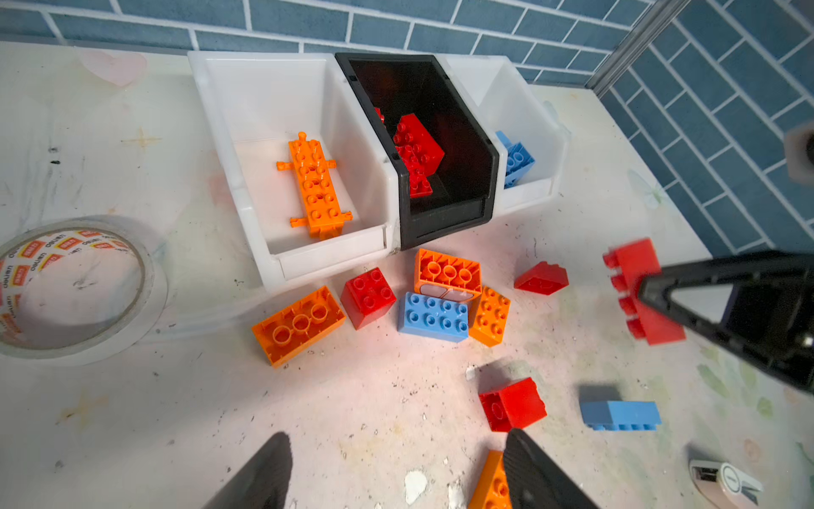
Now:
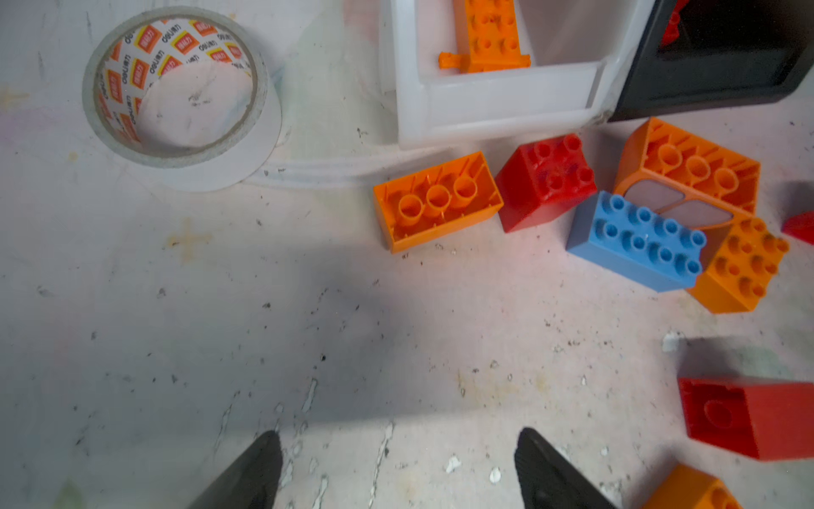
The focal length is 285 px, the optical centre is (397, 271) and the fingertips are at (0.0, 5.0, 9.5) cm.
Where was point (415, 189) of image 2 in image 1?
[284, 318]
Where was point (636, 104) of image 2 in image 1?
[411, 241]
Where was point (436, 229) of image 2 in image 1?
[304, 344]
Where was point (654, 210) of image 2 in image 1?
[438, 297]
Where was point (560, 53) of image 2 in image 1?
[366, 212]
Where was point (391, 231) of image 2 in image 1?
[269, 355]
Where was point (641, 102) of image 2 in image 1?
[414, 239]
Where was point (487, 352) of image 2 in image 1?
[357, 419]
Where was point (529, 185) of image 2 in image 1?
[356, 304]
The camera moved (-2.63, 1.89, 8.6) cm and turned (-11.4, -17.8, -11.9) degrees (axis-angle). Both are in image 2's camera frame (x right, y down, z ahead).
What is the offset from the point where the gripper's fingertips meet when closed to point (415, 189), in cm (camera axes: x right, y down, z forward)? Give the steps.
Same point in image 1: (284, 318)
Lens distortion: small, but non-square pixels can throw off triangulation
Estimated depth ~ 15.9 cm
Right of the camera ~ 1.0 cm
Down from the camera ~ -4.3 cm
From the fingertips = (right, down, depth) - fingertips = (1.0, -4.3, 15.9) - (0.0, 5.0, 9.5) = (1.0, -9.3, 6.4) cm
If I closed now, would that point be between the fingertips? no
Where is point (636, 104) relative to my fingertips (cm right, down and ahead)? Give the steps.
Same point in image 1: (411, 241)
Lens distortion: small
With the camera's turn undone = (411, 241) rotated by (11.4, 17.8, 11.9) degrees = (520, 191)
Parallax in x = 520 - 636 = -116 px
Pixels from centre = 520 - 397 = 123 px
Depth = (focal length * move right - pixels from centre * move ahead) / parallax = (285 * (-2.63) - 123 * 8.6) / (-116) = (-749.55 - 1057.8) / (-116) = -1807.35 / (-116) = 15.6 cm
Right of the camera ~ 13.1 cm
Down from the camera ~ -8.6 cm
From the fingertips = (right, down, depth) - fingertips = (13.1, -8.6, 15.6) - (0.0, 5.0, 9.5) = (13.1, -13.6, 6.1) cm
If I closed now, would that point be between the fingertips? no
